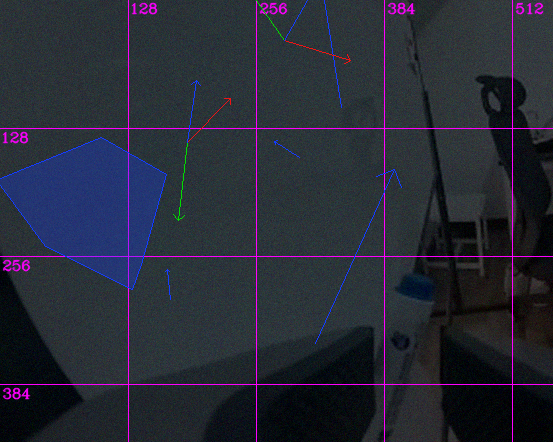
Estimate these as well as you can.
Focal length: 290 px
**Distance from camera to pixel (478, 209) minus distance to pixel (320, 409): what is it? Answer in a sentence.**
The offset in depth of pixel (478, 209) relative to pixel (320, 409) is 142.9 centimeters.

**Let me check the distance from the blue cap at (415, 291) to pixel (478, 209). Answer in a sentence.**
The estimated distance from pixel (478, 209) to the blue cap at (415, 291) is 183.4 centimeters.

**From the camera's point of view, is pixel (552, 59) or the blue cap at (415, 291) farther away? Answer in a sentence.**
Of the pair the blue cap at (415, 291) and pixel (552, 59), the one farther out is pixel (552, 59).

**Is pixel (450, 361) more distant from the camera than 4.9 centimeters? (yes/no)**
yes

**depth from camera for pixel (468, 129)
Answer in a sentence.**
The z-distance from the camera to pixel (468, 129) is 167.1 centimeters.

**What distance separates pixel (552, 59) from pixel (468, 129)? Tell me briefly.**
Straight-line distance, pixel (552, 59) to pixel (468, 129): 76.9 centimeters.

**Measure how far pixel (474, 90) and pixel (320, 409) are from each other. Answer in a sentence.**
distance from pixel (474, 90) to pixel (320, 409) is roughly 216.5 centimeters

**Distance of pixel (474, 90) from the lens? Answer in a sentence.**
The depth of pixel (474, 90) is 155.0 centimeters.

